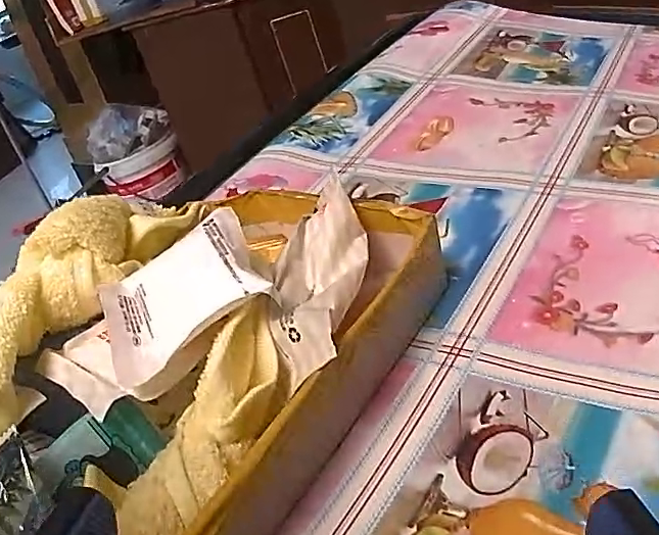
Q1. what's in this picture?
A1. An open yellow-sided box holding paper packets and a yellow towel sits on a table with a fruit-and-flower print cover, with a filled bucket and brown furniture behind.

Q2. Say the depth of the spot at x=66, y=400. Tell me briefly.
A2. Estimated at 25.3 centimeters.

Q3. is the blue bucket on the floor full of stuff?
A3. The bucket is white and red, not blue

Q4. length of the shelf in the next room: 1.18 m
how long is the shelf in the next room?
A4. The shelf in the next room is 1.18 m long.

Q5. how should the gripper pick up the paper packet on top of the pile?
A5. Pinch an edge gently to avoid tearing

